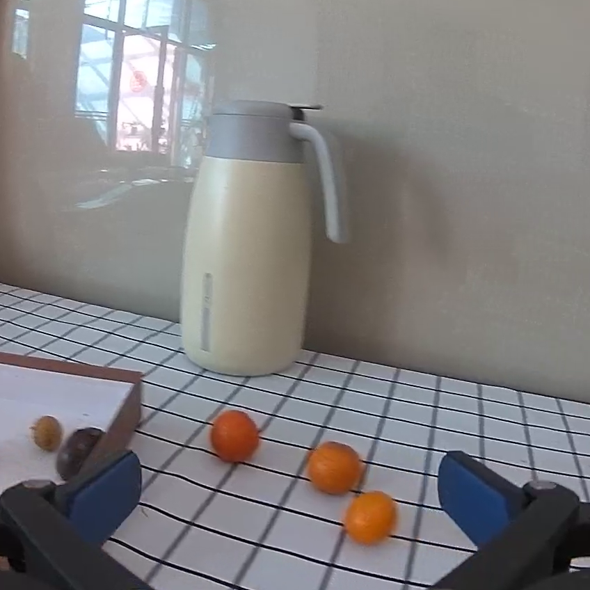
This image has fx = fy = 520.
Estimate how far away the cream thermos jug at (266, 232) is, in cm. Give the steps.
Actual span: about 27.3 cm
Edge pixels: (246, 375), (285, 104)
Span in the image = sqrt((285 - 246)^2 + (375 - 104)^2) = 274 px
Depth = focal length * actual span / span in the image = 520 * 27.3 / 274 = 51.8 cm
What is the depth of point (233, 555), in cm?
30.2
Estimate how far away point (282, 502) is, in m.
0.356
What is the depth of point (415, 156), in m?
0.549
